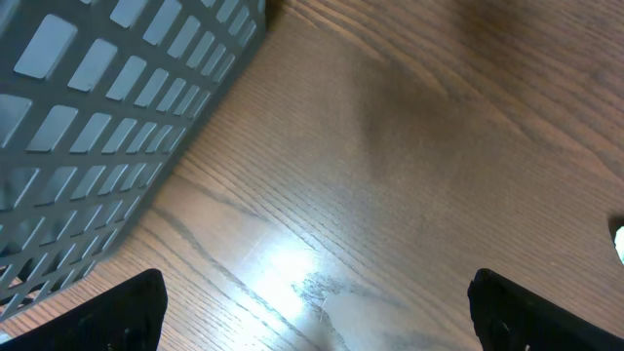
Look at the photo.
How far is the fingertip position from the grey basket at <88, 116>? No need to be exact.
=> 15 cm.
